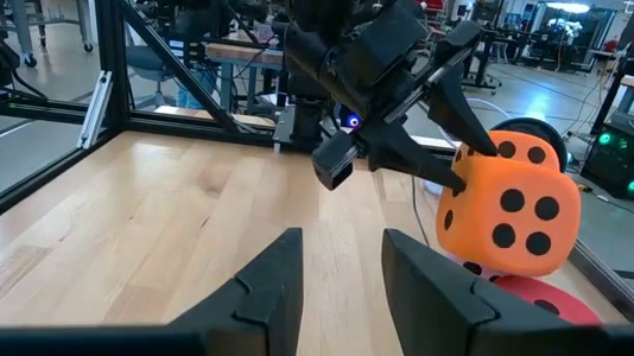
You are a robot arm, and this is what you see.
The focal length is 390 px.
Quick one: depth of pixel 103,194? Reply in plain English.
Pixel 103,194 appears at a camera distance of 0.507 meters.
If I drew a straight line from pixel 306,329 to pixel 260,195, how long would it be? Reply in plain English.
The 3D distance between pixel 306,329 and pixel 260,195 comes to 0.259 meters.
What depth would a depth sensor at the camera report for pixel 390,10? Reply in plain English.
Pixel 390,10 is at a depth of 0.308 meters.
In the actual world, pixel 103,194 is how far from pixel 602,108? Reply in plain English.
The 3D distance between pixel 103,194 and pixel 602,108 comes to 4.083 meters.
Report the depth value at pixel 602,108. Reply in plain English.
The scene depth at pixel 602,108 is 3.409 meters.
